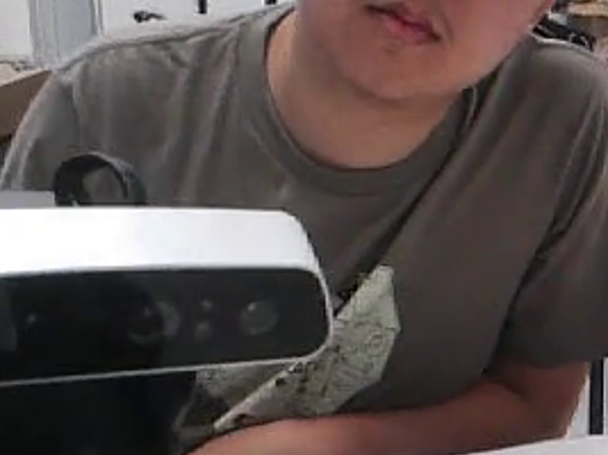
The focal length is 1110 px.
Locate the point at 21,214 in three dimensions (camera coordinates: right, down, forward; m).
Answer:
(-0.048, -0.002, 0.204)

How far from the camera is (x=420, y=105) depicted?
0.692 meters

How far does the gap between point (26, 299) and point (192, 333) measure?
31mm

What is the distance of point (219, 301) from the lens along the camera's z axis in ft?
0.689

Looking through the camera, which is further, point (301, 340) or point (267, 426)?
point (267, 426)

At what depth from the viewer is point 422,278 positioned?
2.450 feet

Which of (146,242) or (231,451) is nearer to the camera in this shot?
(146,242)

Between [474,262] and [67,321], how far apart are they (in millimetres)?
572

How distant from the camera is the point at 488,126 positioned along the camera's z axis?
731mm

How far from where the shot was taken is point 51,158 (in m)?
0.734

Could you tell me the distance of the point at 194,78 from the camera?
73.4 cm

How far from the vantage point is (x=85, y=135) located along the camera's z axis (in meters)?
0.731

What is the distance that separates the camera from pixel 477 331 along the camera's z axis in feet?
2.548

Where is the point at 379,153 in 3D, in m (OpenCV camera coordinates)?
(0.048, -0.047, 0.716)

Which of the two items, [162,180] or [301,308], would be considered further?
[162,180]

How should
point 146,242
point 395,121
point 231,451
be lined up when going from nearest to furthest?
point 146,242
point 395,121
point 231,451

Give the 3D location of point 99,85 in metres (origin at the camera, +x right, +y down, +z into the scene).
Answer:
(-0.127, -0.089, 0.736)

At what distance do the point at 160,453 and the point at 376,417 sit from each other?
57.0 cm

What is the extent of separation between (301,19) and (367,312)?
19.8 cm

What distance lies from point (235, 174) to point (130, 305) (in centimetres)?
52.4

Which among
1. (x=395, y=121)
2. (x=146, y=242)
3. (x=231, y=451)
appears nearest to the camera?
(x=146, y=242)

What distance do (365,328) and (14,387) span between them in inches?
21.63

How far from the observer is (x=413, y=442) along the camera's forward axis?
77.9cm
